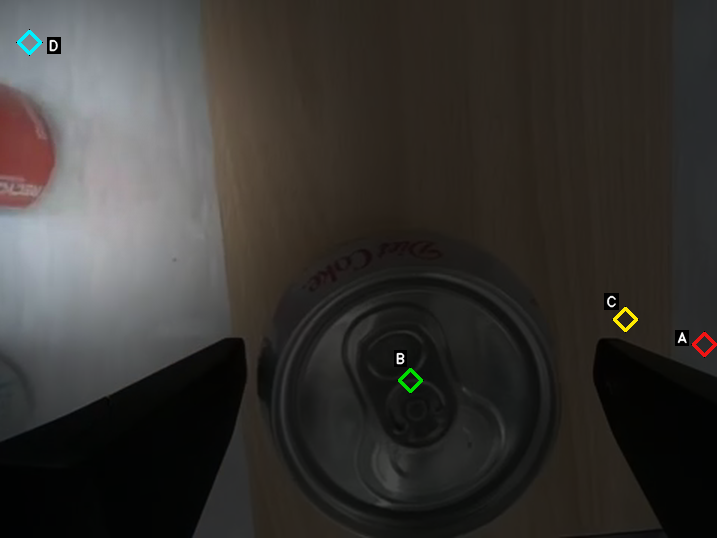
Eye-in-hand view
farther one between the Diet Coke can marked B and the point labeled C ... The point labeled C.
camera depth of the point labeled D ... 24.4cm.
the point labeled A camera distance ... 25.8cm.
